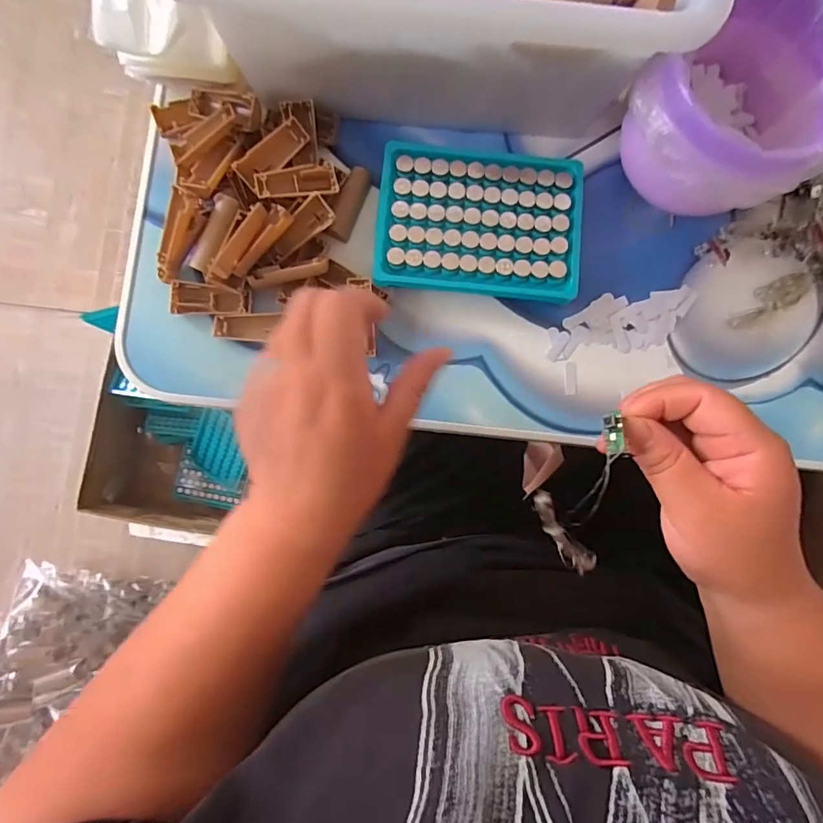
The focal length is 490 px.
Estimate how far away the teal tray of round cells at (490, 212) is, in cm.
32.7
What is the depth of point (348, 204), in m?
0.326
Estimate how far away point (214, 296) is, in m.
0.316
